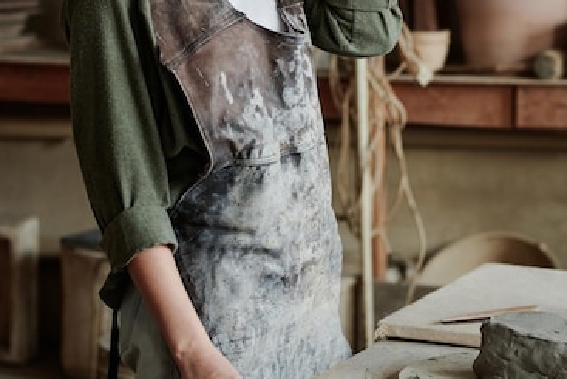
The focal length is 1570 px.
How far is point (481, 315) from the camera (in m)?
2.318
